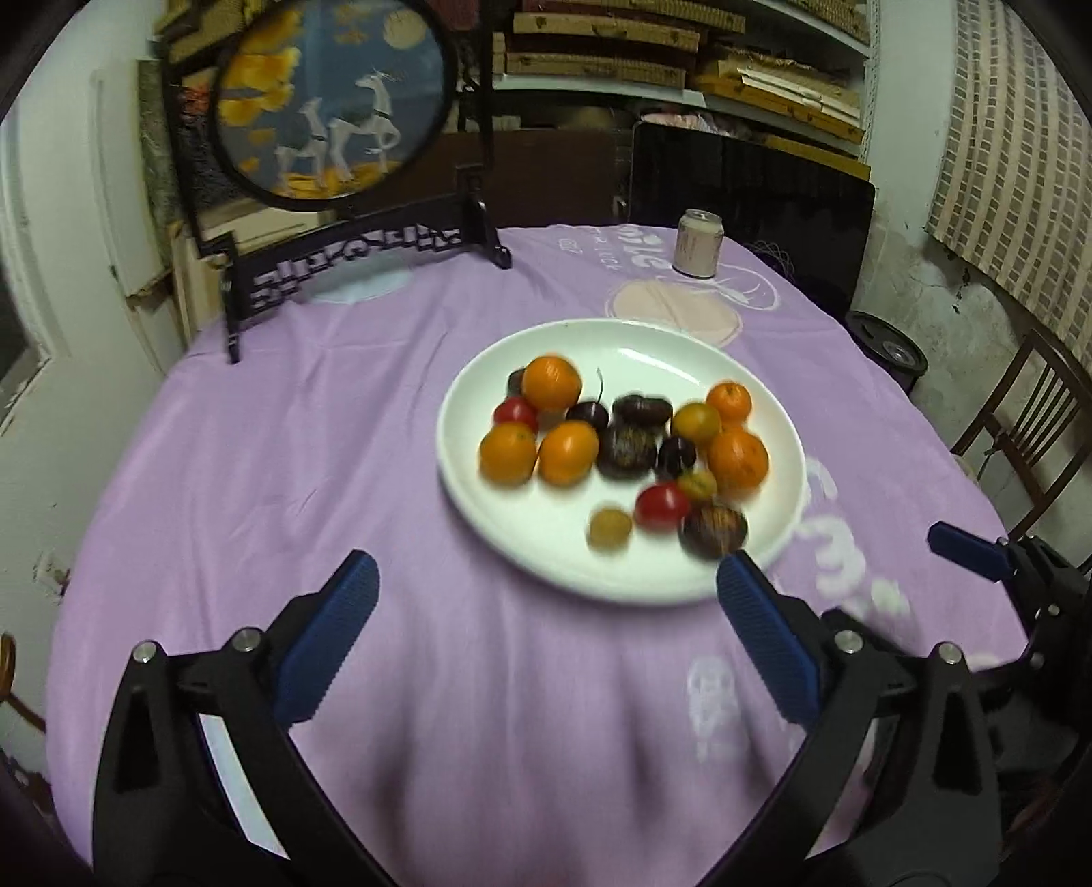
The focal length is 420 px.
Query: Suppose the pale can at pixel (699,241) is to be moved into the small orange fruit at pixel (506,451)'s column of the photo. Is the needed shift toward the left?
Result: Yes
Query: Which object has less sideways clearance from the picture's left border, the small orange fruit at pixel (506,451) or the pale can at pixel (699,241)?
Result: The small orange fruit
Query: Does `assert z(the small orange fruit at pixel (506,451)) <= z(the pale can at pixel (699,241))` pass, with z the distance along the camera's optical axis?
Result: Yes
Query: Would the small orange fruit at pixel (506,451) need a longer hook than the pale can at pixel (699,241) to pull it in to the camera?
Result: No
